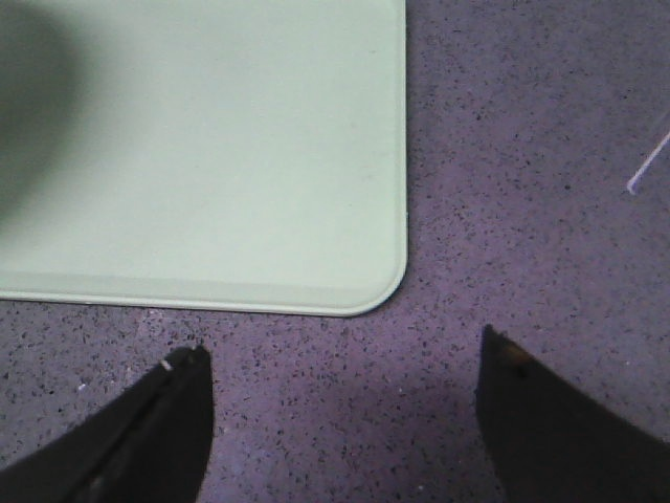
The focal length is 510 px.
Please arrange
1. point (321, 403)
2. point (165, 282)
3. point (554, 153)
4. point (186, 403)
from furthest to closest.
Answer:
point (554, 153) > point (165, 282) > point (321, 403) > point (186, 403)

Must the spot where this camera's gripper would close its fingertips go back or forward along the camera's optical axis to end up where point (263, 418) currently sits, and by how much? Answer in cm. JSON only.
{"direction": "forward", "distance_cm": 13.3}

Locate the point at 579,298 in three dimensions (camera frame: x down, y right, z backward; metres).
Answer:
(0.031, 0.132, -0.277)

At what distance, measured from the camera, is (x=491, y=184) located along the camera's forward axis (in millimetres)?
311

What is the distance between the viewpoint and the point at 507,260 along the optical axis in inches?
11.33

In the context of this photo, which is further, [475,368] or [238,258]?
[238,258]

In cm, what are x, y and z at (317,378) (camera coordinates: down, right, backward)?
(6.9, -0.7, -25.8)

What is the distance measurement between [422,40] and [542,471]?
0.337 m

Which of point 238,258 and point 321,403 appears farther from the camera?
point 238,258

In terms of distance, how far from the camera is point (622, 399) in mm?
253

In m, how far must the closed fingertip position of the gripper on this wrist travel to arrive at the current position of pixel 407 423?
0.147

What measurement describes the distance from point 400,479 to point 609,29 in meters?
0.338

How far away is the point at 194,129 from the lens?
12.78 inches

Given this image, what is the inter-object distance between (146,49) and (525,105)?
0.257 meters

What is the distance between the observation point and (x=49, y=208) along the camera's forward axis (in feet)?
0.978

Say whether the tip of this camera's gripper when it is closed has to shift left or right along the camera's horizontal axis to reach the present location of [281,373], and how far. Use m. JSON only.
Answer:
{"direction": "left", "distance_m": 0.028}

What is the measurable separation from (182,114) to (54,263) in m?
0.118

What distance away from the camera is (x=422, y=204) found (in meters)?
0.305

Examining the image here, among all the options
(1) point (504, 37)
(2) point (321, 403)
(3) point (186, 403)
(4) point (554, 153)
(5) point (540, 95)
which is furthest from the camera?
(1) point (504, 37)

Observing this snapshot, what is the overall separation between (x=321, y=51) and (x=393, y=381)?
0.228 m

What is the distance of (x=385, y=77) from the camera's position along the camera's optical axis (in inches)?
13.73

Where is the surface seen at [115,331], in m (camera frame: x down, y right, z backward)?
(0.048, -0.112, -0.269)

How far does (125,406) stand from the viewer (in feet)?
0.284

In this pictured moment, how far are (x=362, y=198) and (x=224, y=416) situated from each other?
0.141 metres

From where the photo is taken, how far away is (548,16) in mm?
380

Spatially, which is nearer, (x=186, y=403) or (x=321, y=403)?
(x=186, y=403)

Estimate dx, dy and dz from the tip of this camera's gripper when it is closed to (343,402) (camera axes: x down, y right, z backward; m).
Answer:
(0.048, 0.003, -0.136)
